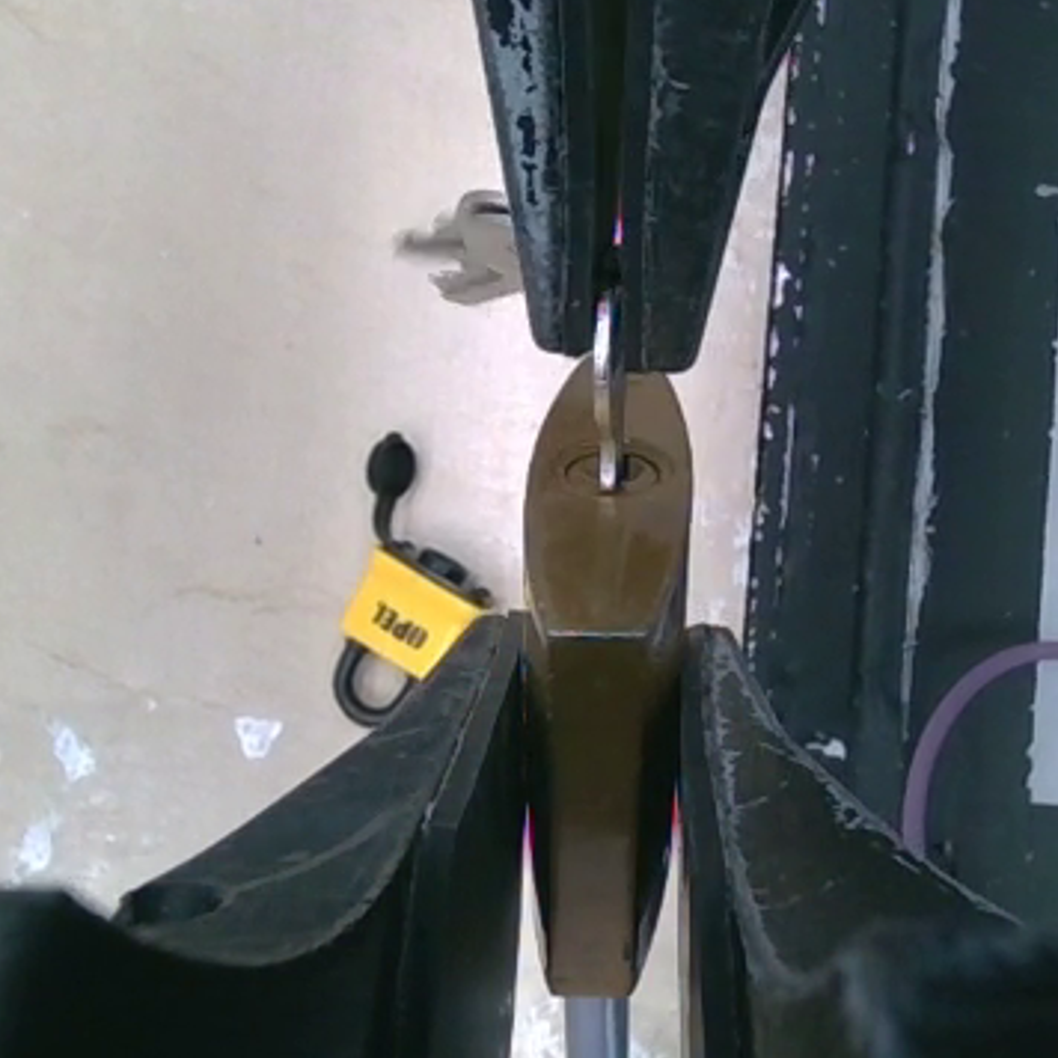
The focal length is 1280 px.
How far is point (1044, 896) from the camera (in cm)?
46.8
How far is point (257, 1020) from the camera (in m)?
0.044
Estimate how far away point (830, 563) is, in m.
0.487
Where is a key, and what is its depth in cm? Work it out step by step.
Pixel: (474, 227)
Edges: (444, 214), (498, 297)
Apparent span = √((498 - 444)² + (297 - 214)²) = 99 px
Real span ≈ 3.9 cm
Distance from the camera = focal length × real span / apparent span = 1280 × 3.9 / 99 = 50.4 cm
